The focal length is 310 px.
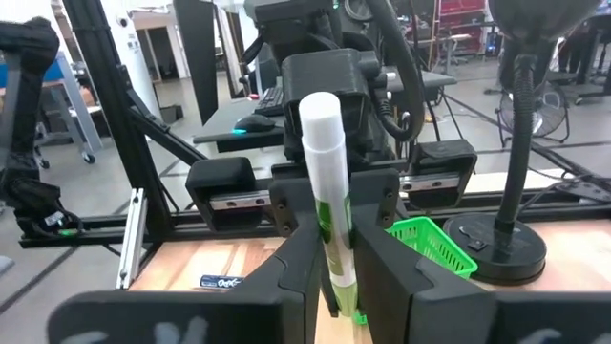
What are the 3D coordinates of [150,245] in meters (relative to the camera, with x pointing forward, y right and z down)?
(0.531, -0.269, 0.124)

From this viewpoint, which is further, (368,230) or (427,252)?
(427,252)

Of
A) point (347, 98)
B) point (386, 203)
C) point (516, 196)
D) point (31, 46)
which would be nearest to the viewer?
point (347, 98)

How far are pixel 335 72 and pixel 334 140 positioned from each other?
0.360 feet

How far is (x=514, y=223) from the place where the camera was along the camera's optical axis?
1.398ft

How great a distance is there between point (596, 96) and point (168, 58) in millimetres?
5774

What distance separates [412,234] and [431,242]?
2.7 cm

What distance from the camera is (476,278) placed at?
38.9 cm

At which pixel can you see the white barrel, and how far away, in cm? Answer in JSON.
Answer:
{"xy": [330, 225], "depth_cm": 9.5}

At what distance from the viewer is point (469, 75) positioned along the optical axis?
179.81 inches

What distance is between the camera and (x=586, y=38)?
340.2cm

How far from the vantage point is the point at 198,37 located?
346.5cm

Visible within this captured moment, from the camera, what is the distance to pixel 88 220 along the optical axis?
0.594 meters

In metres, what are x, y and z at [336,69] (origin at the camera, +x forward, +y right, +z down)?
(0.174, 0.017, -0.058)

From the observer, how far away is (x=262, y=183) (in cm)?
22.1

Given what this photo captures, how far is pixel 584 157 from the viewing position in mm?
2378

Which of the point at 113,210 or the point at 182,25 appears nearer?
the point at 113,210

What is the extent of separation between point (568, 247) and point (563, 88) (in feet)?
13.623
